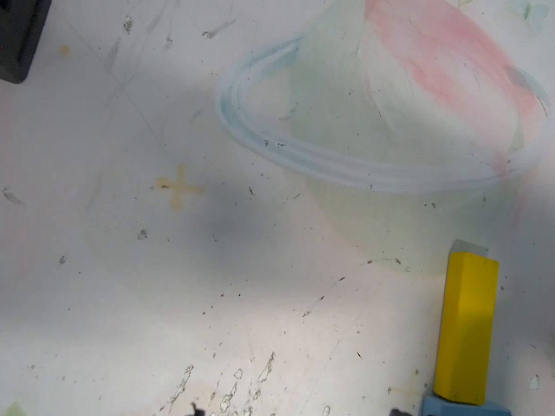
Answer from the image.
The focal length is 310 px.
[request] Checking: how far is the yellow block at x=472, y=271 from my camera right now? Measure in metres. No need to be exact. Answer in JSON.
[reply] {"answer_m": 0.21}
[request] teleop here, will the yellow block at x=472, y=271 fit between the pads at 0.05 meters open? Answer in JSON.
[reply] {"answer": true}
